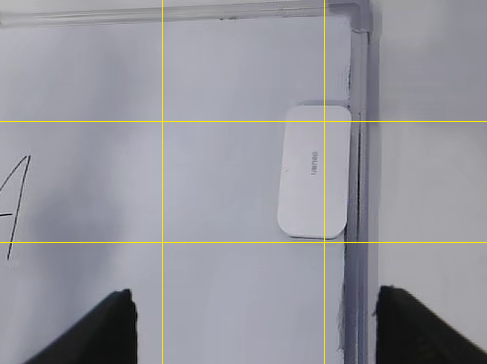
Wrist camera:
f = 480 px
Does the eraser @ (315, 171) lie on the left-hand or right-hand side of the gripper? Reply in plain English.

The eraser @ (315, 171) lies to the gripper's right.

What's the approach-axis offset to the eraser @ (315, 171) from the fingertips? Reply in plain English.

The forward offset of the eraser @ (315, 171) from the gripper's fingertips along the approach axis is 316mm.

